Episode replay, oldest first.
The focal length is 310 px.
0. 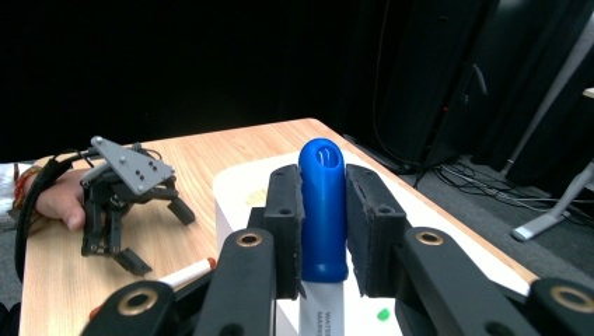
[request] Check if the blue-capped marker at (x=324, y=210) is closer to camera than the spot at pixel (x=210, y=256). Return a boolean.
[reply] true
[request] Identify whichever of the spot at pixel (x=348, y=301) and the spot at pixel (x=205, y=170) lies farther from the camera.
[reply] the spot at pixel (x=205, y=170)
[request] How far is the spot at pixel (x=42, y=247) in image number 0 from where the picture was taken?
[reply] around 37.5 cm
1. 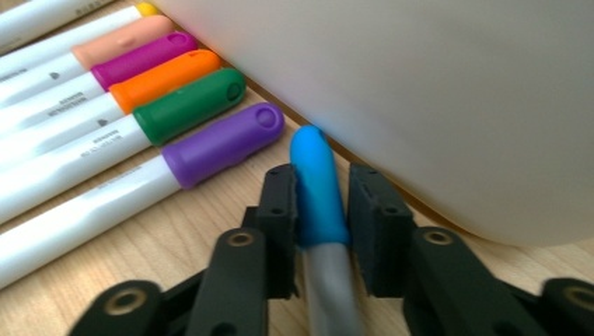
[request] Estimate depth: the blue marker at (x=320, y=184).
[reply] around 9.3 cm
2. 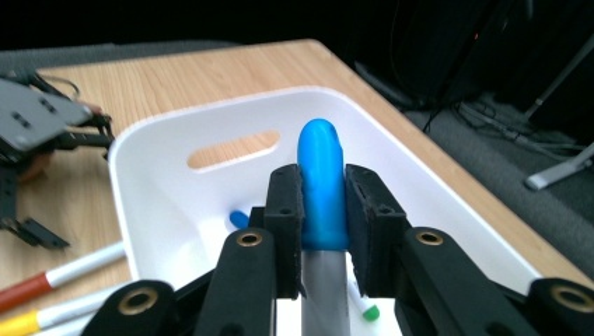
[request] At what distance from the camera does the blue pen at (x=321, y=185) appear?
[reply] around 10.8 cm
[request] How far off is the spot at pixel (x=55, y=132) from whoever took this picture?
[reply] around 23.4 cm
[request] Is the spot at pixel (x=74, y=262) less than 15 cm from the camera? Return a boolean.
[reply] false
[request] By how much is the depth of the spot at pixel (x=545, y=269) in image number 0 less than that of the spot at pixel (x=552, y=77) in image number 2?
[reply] 35.0 cm
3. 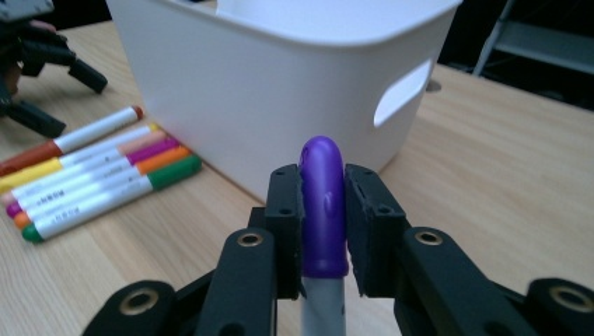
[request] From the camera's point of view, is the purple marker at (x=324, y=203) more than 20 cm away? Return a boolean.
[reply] false
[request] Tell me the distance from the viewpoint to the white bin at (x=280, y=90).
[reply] around 15.9 cm
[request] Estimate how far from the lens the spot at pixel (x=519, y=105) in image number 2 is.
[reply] around 193.0 cm
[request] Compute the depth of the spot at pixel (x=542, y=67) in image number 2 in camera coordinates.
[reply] around 175.8 cm
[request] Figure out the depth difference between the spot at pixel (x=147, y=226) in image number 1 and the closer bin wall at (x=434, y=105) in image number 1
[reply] around 3.9 cm
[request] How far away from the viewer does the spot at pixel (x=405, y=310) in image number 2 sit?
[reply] around 7.1 cm
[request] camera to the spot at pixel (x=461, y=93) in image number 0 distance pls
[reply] around 157.8 cm
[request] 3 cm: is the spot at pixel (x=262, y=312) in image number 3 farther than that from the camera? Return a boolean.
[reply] true
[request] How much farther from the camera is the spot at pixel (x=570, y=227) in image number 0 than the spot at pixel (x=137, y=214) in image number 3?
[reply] 144.7 cm
